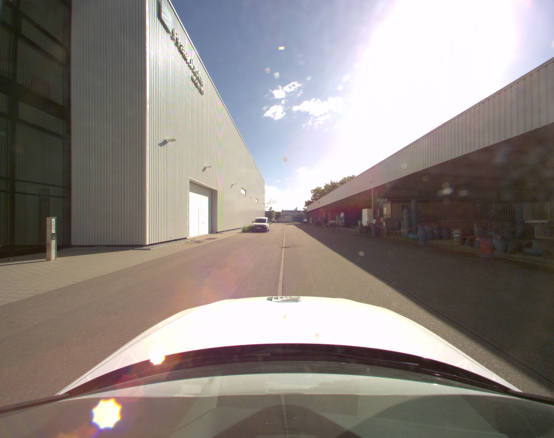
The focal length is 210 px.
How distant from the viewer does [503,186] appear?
17181mm

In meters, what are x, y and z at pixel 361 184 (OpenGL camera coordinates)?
(7.73, 3.14, -19.87)

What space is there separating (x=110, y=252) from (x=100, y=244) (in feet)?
6.23

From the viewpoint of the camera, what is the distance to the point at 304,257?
328 inches

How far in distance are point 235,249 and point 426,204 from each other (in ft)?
56.3

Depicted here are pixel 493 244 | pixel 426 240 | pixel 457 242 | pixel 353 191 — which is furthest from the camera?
pixel 353 191

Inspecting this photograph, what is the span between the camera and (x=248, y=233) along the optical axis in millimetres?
21961

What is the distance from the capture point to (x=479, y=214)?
63.5ft

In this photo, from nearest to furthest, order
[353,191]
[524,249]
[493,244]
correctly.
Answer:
[524,249] → [493,244] → [353,191]

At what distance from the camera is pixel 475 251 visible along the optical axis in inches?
313

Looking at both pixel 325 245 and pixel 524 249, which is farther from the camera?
pixel 325 245

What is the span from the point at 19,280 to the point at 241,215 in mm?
27720

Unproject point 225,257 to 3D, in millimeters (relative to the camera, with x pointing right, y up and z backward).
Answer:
(-2256, -1575, -8423)

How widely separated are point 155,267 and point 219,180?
16537mm

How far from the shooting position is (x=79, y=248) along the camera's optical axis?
10.1 metres

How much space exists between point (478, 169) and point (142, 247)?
920 inches

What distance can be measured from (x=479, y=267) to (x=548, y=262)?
194 centimetres

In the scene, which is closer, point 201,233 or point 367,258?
point 367,258

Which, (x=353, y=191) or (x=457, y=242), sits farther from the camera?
(x=353, y=191)

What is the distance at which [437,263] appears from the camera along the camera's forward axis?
20.9ft

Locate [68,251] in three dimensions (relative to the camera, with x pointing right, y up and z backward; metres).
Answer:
(-9.77, -1.52, -9.53)

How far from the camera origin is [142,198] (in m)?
10.4

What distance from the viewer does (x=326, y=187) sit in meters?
75.7
